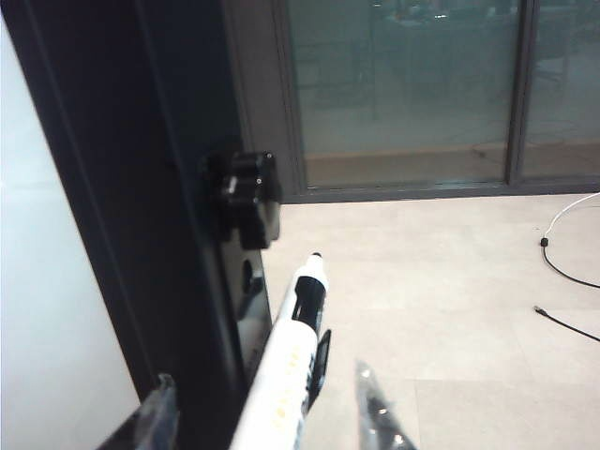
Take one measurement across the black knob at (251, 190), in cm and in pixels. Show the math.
Physical span ≈ 2.1 cm
Edges: (251, 153), (251, 248)
Span in the image = 248 − 153 = 95 px
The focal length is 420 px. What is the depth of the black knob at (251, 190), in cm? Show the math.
Distance from the camera = focal length × physical span ÷ span in the image = 420 × 2.1 ÷ 95 = 9.3 cm
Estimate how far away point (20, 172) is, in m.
0.49
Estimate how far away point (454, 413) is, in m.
1.05
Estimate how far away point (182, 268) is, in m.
0.09
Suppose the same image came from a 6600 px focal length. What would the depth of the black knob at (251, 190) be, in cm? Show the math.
Distance from the camera = focal length × physical span ÷ span in the image = 6600 × 2.1 ÷ 95 = 145.9 cm
